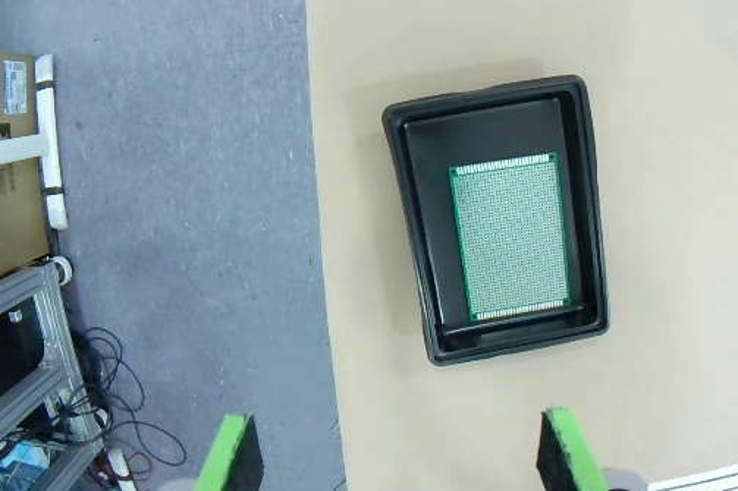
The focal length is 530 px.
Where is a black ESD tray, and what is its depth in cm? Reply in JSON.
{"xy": [514, 120], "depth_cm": 36.0}
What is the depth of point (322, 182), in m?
0.38
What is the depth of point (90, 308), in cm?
138.7
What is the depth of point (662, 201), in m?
0.38
